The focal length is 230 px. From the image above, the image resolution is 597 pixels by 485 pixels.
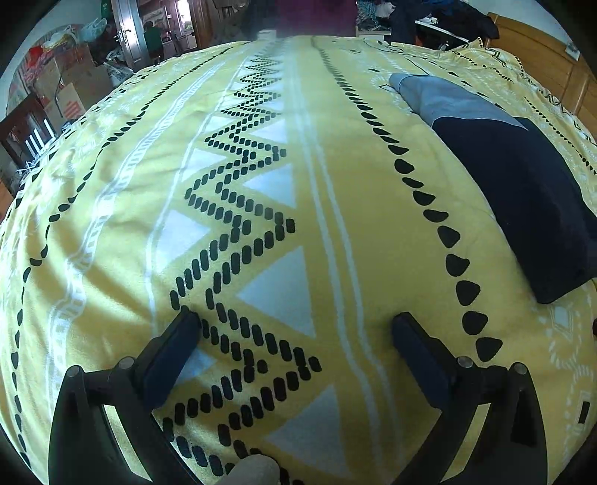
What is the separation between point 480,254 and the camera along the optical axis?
0.117 m

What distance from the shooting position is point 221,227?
0.429ft

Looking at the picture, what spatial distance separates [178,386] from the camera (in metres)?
0.082

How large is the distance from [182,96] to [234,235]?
1.049 feet

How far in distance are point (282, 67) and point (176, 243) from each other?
1.402ft

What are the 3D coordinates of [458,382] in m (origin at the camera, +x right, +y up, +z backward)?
(0.053, -0.043, -0.054)

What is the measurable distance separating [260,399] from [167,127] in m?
0.282

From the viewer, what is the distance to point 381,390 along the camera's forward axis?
3.27 inches

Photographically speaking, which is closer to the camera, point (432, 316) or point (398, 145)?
point (432, 316)

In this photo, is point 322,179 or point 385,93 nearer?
point 322,179

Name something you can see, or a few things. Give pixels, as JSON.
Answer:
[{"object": "person", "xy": [150, 36]}, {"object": "wooden headboard", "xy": [552, 56]}, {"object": "magenta cloth", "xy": [313, 16]}]

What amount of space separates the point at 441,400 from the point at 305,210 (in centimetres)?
12.1

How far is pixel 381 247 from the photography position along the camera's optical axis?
12.4 centimetres

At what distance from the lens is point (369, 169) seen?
161mm

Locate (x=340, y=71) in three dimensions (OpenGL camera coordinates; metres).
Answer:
(0.079, 0.339, -0.332)

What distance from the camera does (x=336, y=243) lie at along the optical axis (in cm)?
12.6

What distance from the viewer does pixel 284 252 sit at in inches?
4.85

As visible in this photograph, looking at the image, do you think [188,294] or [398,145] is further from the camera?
[398,145]
